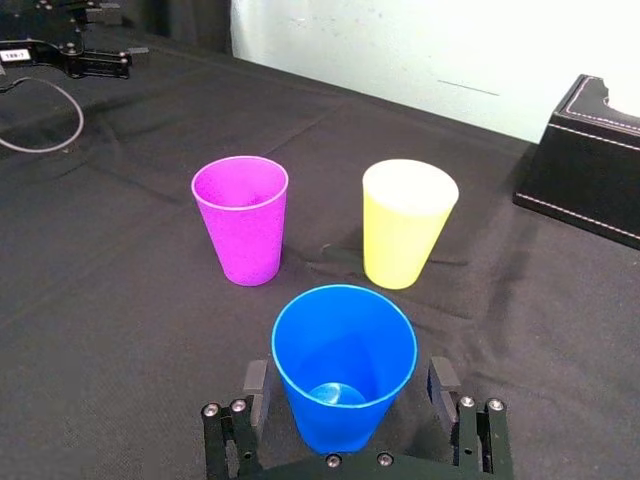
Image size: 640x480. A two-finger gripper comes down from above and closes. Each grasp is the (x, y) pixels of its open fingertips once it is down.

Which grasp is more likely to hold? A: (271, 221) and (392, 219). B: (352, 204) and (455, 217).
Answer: B

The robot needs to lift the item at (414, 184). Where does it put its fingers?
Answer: [[344, 207], [463, 231]]

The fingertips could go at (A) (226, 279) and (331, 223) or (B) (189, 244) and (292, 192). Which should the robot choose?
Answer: B

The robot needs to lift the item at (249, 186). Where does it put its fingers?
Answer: [[183, 222], [303, 208]]

